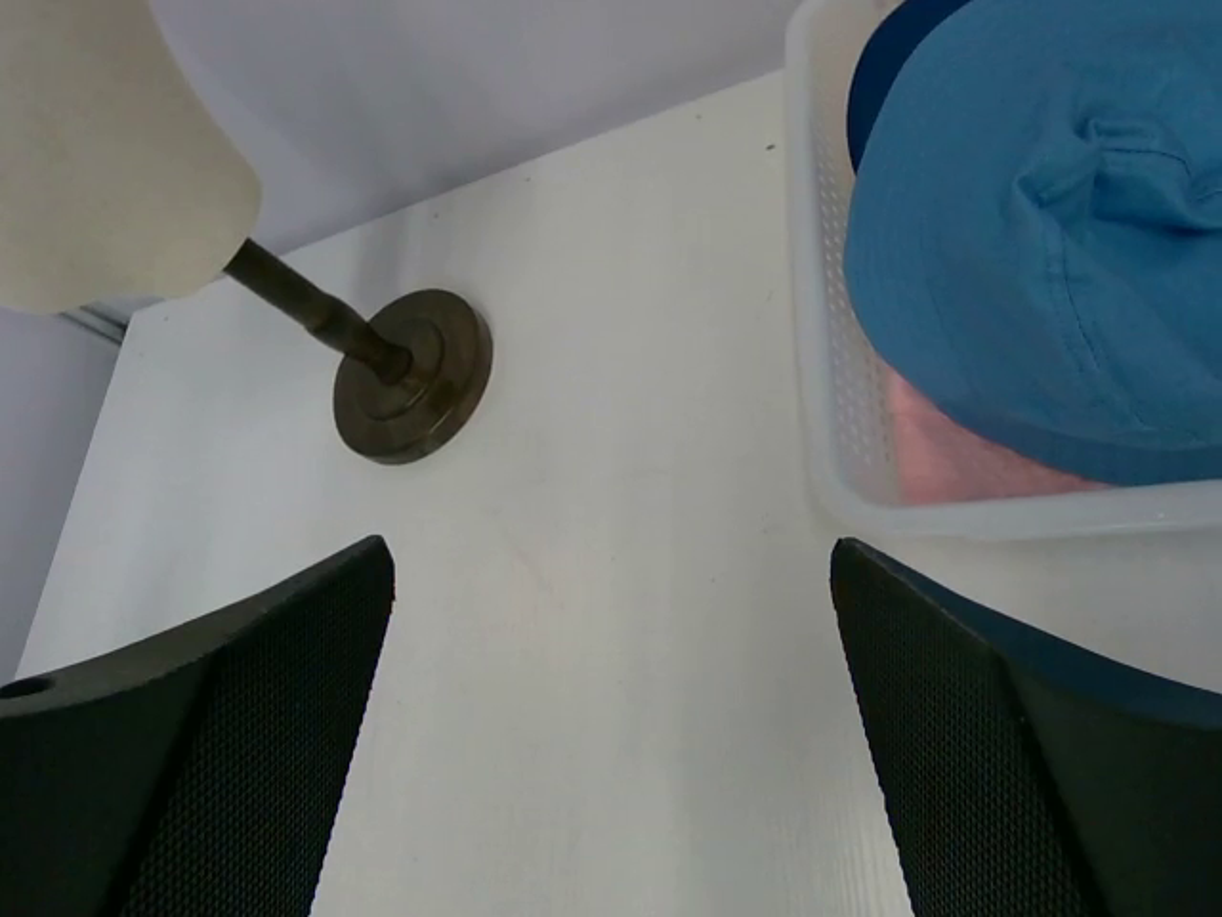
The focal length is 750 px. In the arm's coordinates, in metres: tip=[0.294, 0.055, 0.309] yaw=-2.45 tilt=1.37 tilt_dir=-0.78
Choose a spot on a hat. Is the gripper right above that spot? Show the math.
Hat: pixel (1033, 247)
Spot straight below the gripper: (872, 720)
Gap right in the picture ≈ 0.109 m
Gap up in the picture ≈ 0.145 m
Picture right, in the arm's axes = (cos(yaw), sin(yaw)) = (cos(-2.45), sin(-2.45)) = (-0.770, -0.638)
Picture up, in the arm's axes = (-sin(yaw), cos(yaw)) = (0.638, -0.770)
Move = gap right × picture right + gap up × picture up = 0.109 × (-0.770, -0.638) + 0.145 × (0.638, -0.770) = (0.009, -0.181) m
Goal = tip + move = (0.294, 0.055) + (0.009, -0.181) = (0.303, -0.126) m
Distance to move = √(0.009² + (-0.181)²) = 0.181 m
Lined up (within 0.02 m)? 0.181 ≥ 0.02, so no
